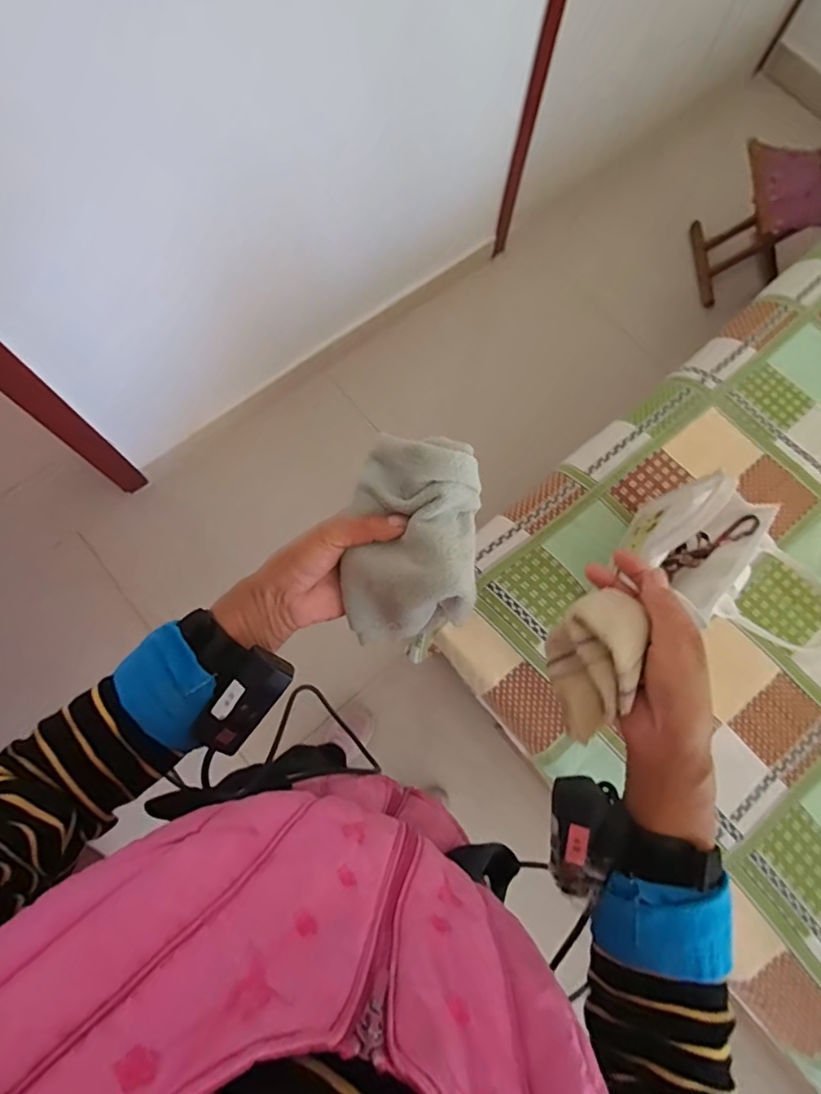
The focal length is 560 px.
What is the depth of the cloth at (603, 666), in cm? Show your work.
Opposite edges: (613, 588), (579, 743)
Real size ≈ 10.8 cm
Apparent size = √((613 - 579)² + (743 - 588)²) = 159 px
Distance from the camera = focal length × real size / apparent size = 560 × 10.8 / 159 = 38.0 cm
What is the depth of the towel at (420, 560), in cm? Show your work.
Opposite edges: (424, 439), (413, 663)
Real size ≈ 15.8 cm
Apparent size = √((424 - 413)² + (663 - 439)²) = 224 px
Distance from the camera = focal length × real size / apparent size = 560 × 15.8 / 224 = 39.5 cm
